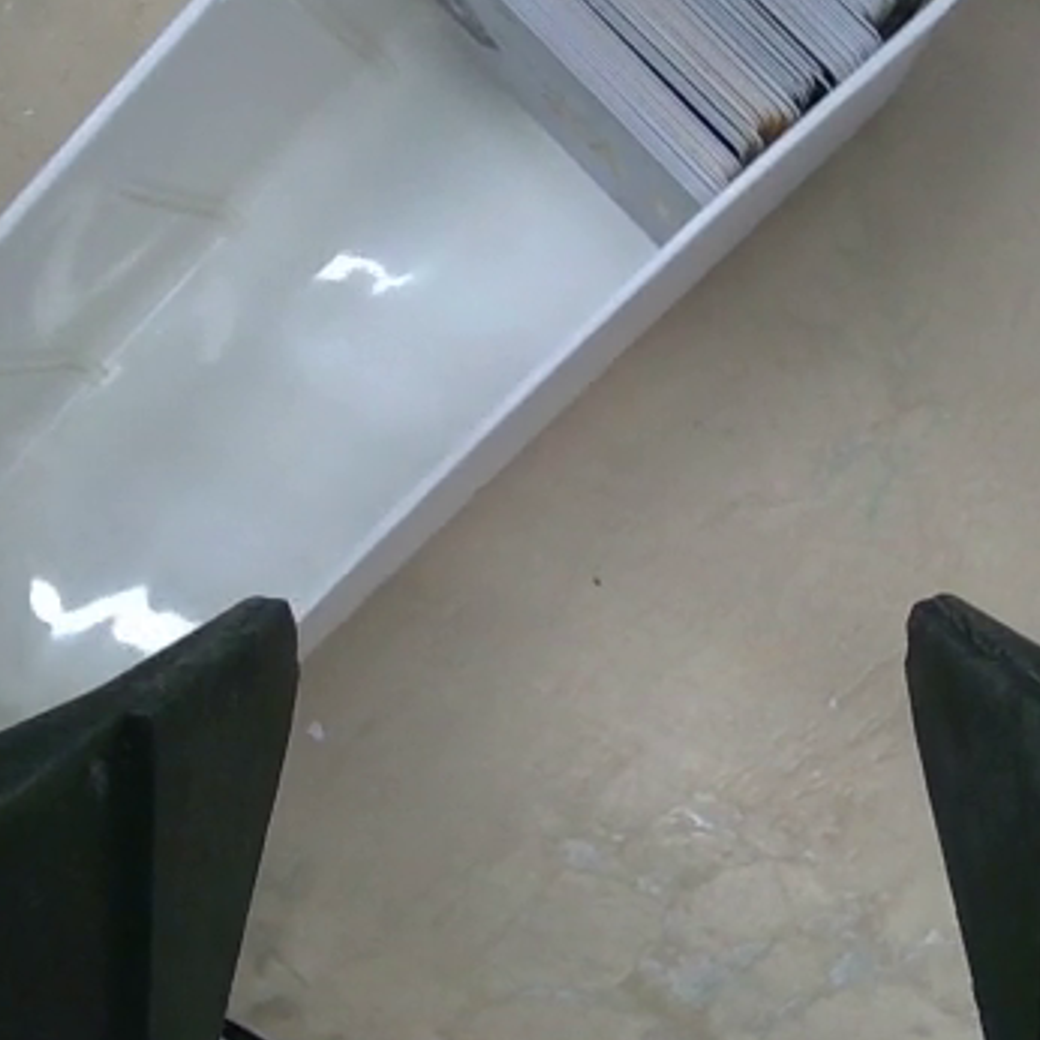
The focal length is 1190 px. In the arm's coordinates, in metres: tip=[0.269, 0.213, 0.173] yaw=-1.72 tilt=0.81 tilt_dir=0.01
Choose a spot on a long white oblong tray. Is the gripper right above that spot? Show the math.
Long white oblong tray: pixel (311, 275)
Going straight down, the gripper lands at: (709, 494)
Error right in the image: about -0.107 m
Error up in the image: about 0.058 m
Image right, in the arm's axes = (cos(yaw), sin(yaw)) = (cos(-1.72), sin(-1.72)) = (-0.149, -0.989)
Image up, in the arm's axes = (-sin(yaw), cos(yaw)) = (0.989, -0.149)
Move = error right * image right + error up * image up = -0.107 * (-0.149, -0.989) + 0.058 * (0.989, -0.149) = (0.073, 0.097) m
New position = tip + move = (0.269, 0.213) + (0.073, 0.097) = (0.342, 0.310) m
Length of the move = sqrt(0.073^2 + 0.097^2) = 0.121 m
Lined up (within 0.02 m)? 0.121 >= 0.02, so no
